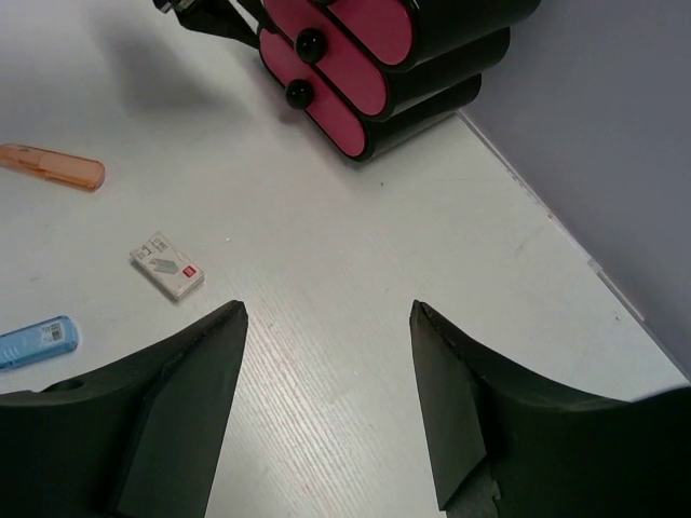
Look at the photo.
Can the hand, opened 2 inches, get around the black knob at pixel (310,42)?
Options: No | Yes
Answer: Yes
